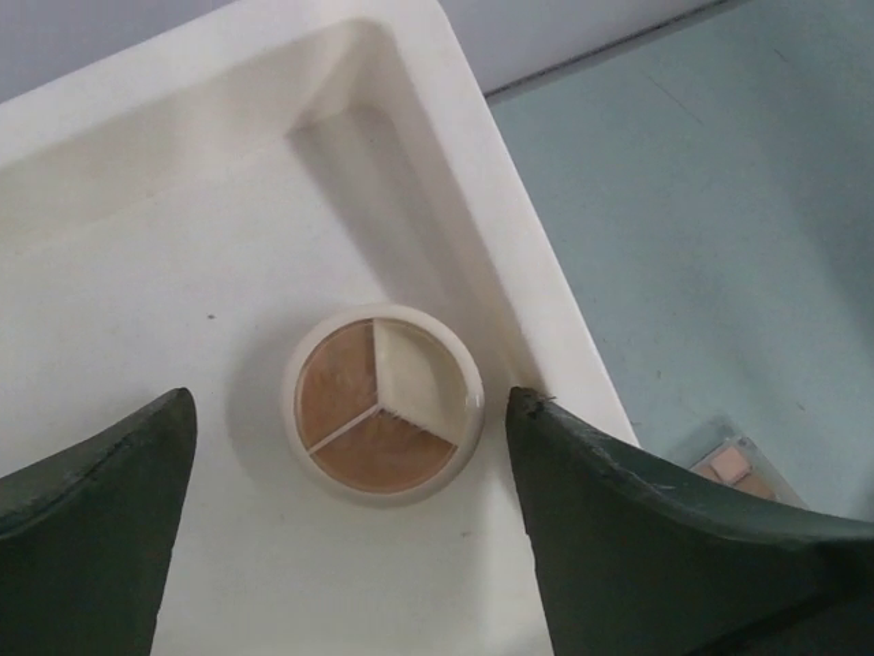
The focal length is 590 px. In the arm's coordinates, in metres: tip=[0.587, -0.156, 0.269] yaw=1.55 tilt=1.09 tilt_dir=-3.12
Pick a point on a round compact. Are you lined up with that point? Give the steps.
Round compact: at (384, 381)
Spot straight below the gripper: (350, 399)
Gap right in the image ≈ 0.009 m
Gap up in the image ≈ 0.003 m
Image right, in the arm's axes = (cos(yaw), sin(yaw)) = (cos(1.55), sin(1.55)) = (0.021, 1.000)
Image up, in the arm's axes = (-sin(yaw), cos(yaw)) = (-1.000, 0.021)
Move = gap right × image right + gap up × image up = 0.009 × (0.021, 1.000) + 0.003 × (-1.000, 0.021) = (-0.003, 0.009) m
Goal = tip + move = (0.587, -0.156) + (-0.003, 0.009) = (0.584, -0.147) m
Length of the move = √((-0.003)² + 0.009²) = 0.009 m
Lined up (within 0.02 m)? 0.009 < 0.02, so yes
